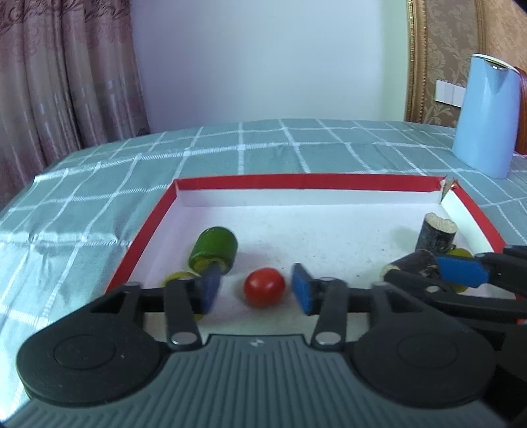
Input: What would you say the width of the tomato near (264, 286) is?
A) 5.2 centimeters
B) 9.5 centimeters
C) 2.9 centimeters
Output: C) 2.9 centimeters
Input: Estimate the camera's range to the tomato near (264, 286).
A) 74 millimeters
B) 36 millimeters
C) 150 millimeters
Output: C) 150 millimeters
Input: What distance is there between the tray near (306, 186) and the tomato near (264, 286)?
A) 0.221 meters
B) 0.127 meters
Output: B) 0.127 meters
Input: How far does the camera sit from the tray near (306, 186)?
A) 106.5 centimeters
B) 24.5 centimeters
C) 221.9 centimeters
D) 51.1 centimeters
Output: B) 24.5 centimeters
